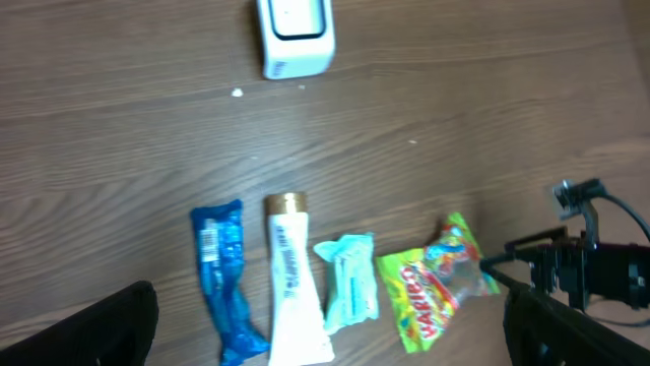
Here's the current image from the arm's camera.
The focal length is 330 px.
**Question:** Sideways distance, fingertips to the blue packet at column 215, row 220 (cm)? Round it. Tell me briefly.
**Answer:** Should be 13 centimeters left.

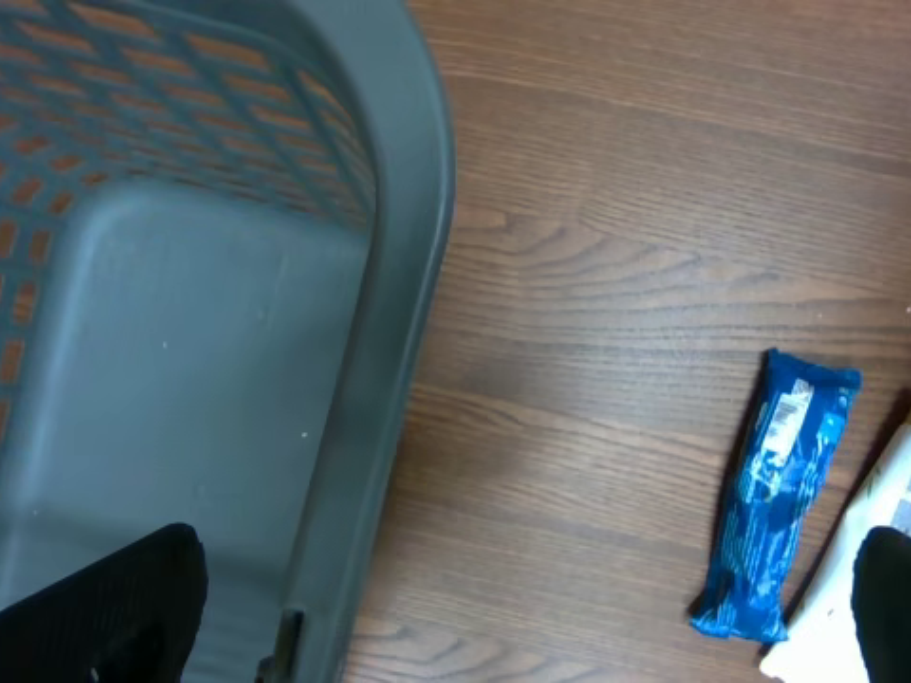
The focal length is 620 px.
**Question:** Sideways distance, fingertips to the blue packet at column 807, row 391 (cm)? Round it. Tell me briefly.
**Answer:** Should be 18 centimeters right.

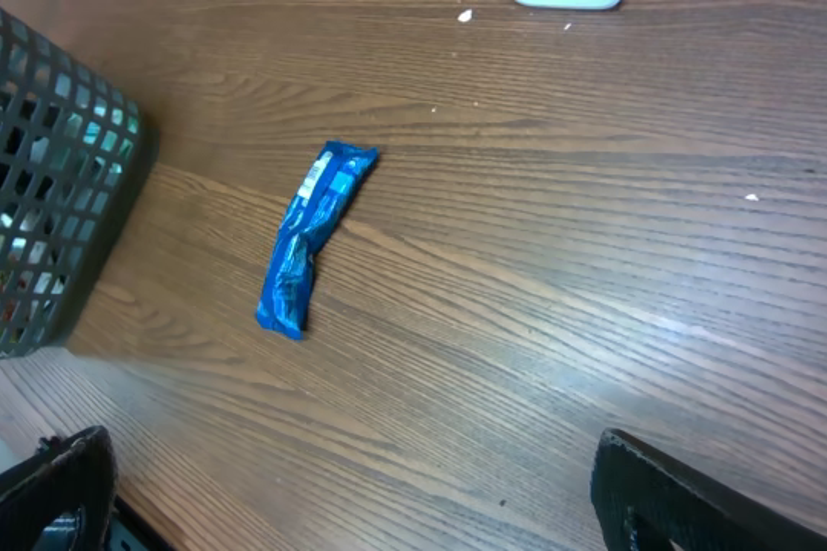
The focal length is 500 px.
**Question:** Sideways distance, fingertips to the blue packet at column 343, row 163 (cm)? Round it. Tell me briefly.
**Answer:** Should be 1 centimeter left.

